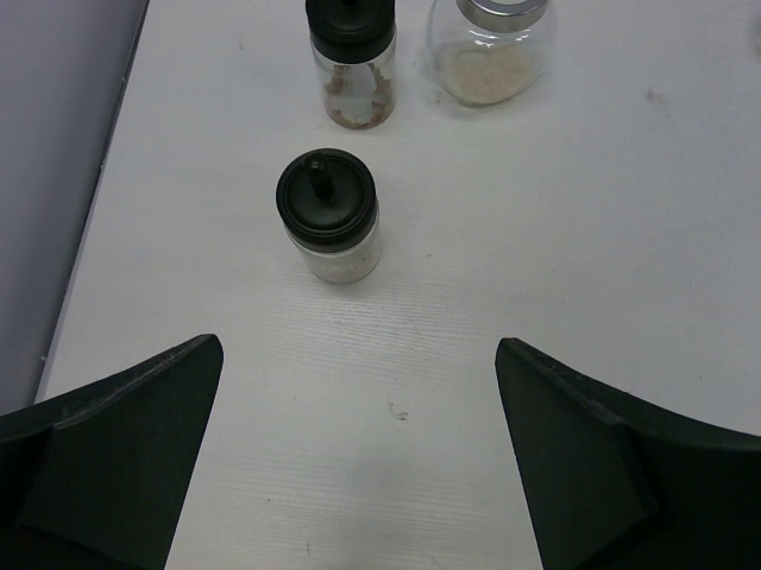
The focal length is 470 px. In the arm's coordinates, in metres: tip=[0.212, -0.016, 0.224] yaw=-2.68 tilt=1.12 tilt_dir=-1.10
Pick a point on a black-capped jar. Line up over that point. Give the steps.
Black-capped jar: pixel (326, 189)
Where the gripper would land: (374, 379)
Offset right in the picture ≈ -0.025 m
Offset up in the picture ≈ 0.102 m
Picture right, in the arm's axes = (cos(yaw), sin(yaw)) = (cos(-2.68), sin(-2.68)) = (-0.895, -0.445)
Picture up, in the arm's axes = (-sin(yaw), cos(yaw)) = (0.445, -0.895)
Move = offset right * picture right + offset up * picture up = -0.025 * (-0.895, -0.445) + 0.102 * (0.445, -0.895) = (0.068, -0.080) m
Goal = tip + move = (0.212, -0.016) + (0.068, -0.080) = (0.280, -0.096) m
Distance to move = sqrt(0.068^2 + (-0.080)^2) = 0.105 m
Lined up already (within 0.02 m)? 0.105 >= 0.02, so no
